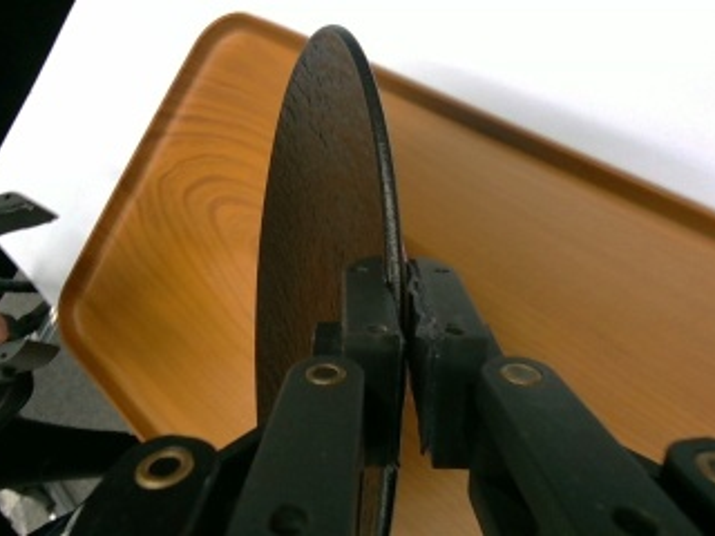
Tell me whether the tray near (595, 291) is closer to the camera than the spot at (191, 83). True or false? True
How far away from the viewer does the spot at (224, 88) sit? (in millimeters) Approx. 333 millimeters
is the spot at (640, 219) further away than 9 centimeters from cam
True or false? True
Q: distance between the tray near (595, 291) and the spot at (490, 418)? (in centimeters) Approx. 17.0 centimeters
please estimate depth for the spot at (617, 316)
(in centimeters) Approx. 20.9 centimeters
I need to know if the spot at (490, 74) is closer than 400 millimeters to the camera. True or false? True
